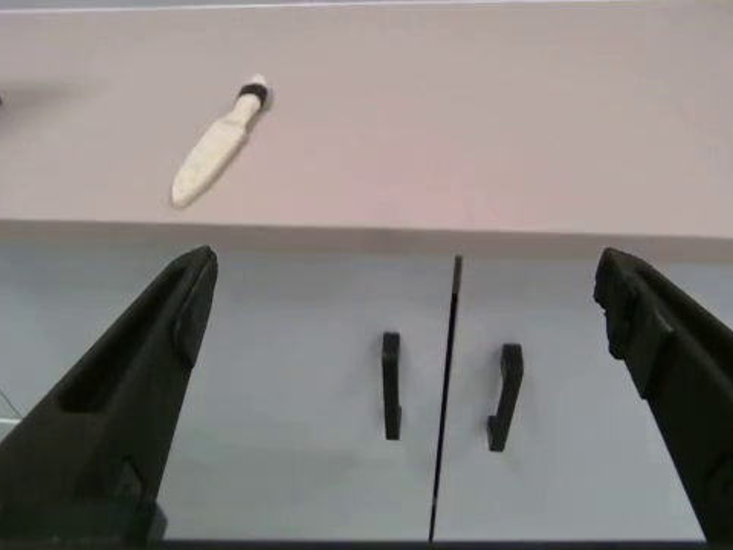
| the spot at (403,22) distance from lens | 596 millimetres |
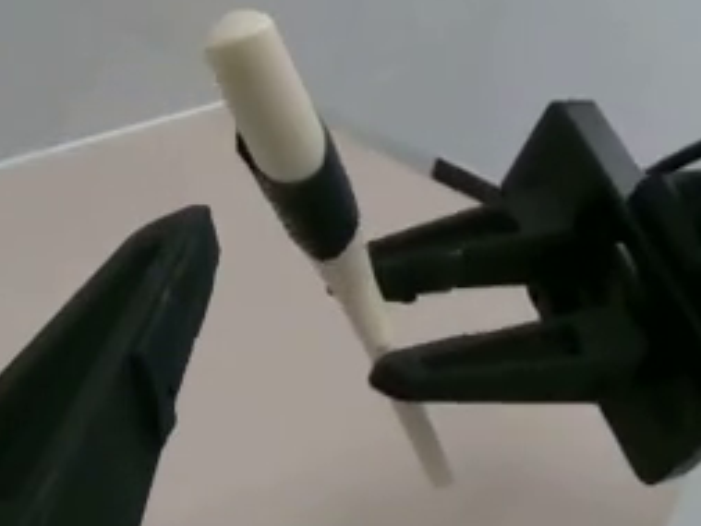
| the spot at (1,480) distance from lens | 90 millimetres |
